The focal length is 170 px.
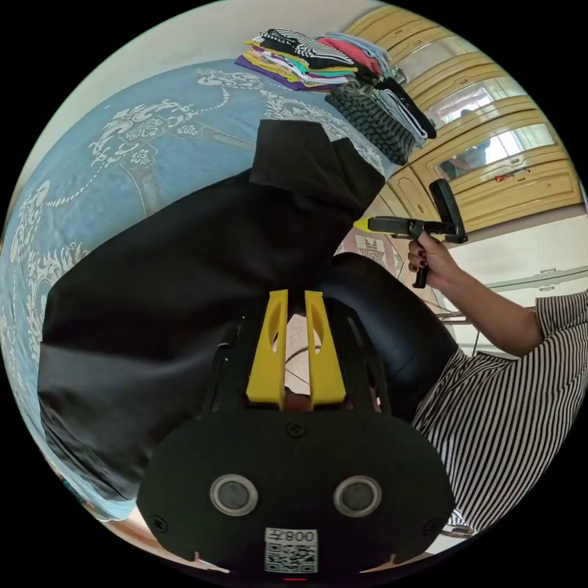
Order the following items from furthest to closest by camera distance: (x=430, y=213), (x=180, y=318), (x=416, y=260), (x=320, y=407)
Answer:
(x=430, y=213), (x=416, y=260), (x=180, y=318), (x=320, y=407)

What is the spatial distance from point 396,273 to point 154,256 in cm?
149.2

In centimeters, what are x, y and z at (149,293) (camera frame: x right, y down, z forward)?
(-16.8, -0.8, 15.3)

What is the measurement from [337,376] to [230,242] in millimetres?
189

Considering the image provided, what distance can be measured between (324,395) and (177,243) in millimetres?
215

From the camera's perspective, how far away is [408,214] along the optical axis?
1228 mm

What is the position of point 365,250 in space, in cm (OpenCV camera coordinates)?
(46.7, -33.7, 109.6)

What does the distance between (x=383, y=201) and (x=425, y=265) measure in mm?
1402

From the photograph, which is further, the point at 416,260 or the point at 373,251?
the point at 373,251

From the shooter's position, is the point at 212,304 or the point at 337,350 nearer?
the point at 337,350

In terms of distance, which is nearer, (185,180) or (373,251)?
(185,180)

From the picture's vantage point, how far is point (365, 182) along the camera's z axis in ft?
1.110

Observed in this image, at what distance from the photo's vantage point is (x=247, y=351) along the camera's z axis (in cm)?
8.0

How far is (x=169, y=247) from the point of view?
6.56 inches

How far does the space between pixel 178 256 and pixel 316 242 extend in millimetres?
184

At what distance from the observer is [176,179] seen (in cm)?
19.3

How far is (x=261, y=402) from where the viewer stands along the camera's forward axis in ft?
0.202

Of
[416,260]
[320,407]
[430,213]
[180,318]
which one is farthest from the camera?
[430,213]

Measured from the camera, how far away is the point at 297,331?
0.879 metres

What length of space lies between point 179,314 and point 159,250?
81mm

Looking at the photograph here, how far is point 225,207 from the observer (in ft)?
0.635

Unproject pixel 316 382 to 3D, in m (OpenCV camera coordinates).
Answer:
(0.008, 0.034, 0.068)

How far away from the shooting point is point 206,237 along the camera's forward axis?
183mm
